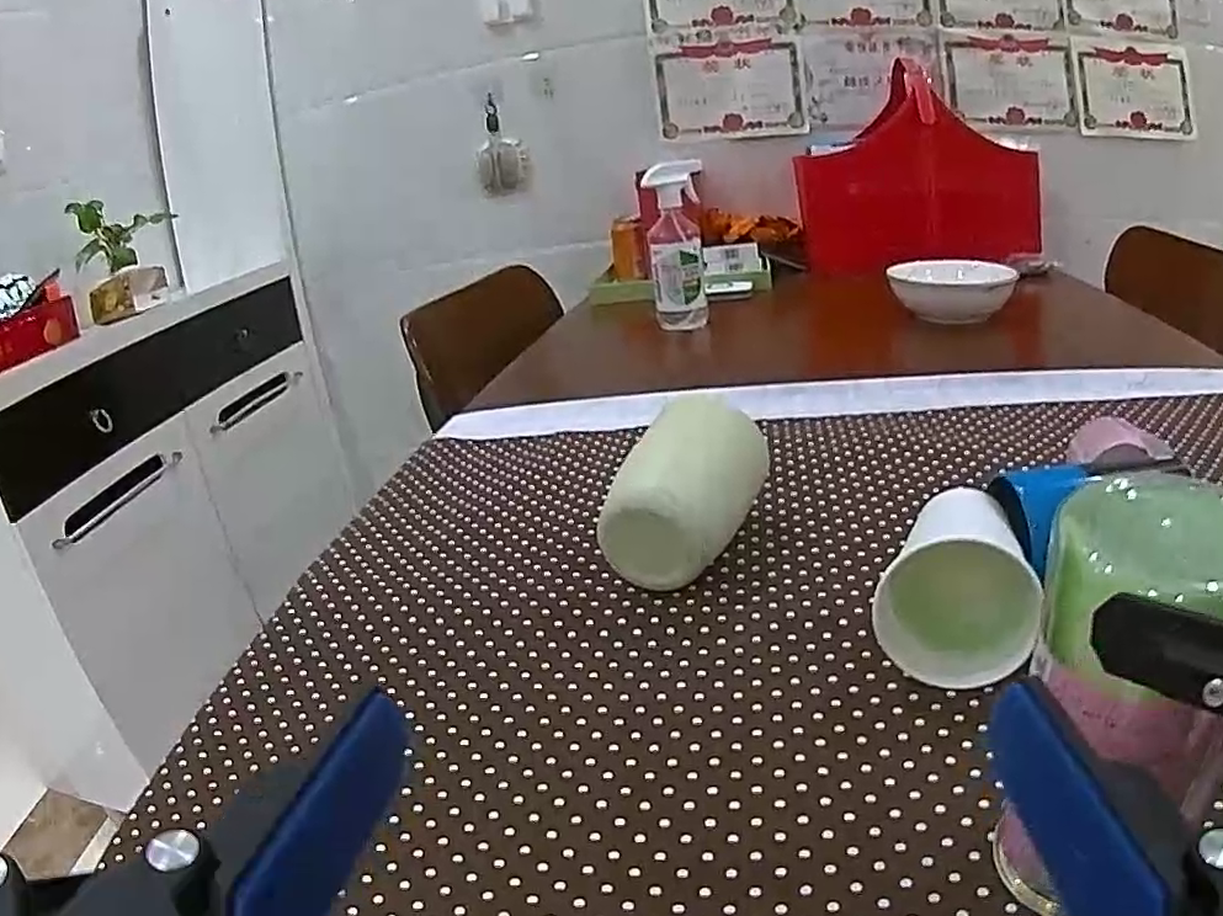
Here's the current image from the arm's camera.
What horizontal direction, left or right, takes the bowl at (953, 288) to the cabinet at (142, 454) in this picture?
left
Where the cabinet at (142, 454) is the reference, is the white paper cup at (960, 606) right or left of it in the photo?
right
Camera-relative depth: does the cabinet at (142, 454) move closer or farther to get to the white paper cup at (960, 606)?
closer
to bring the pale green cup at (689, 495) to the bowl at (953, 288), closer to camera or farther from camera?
farther
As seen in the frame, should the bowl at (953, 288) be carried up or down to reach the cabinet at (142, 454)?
down
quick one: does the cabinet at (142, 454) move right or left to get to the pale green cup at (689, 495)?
right
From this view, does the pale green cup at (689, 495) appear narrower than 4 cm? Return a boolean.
false
